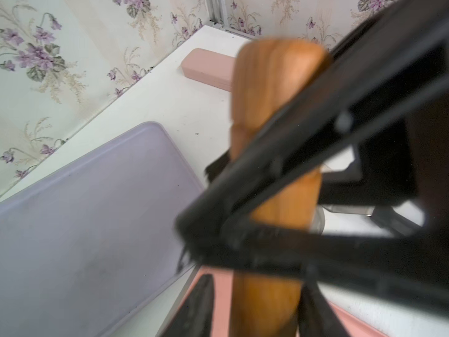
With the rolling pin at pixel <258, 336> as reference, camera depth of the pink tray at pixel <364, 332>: farther.
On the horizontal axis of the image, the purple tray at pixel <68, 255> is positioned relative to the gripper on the left.
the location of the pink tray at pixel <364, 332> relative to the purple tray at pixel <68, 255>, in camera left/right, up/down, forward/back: 40 centimeters to the right, 6 centimeters down and 5 centimeters back
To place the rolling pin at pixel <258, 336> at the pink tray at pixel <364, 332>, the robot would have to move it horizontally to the right in the image.
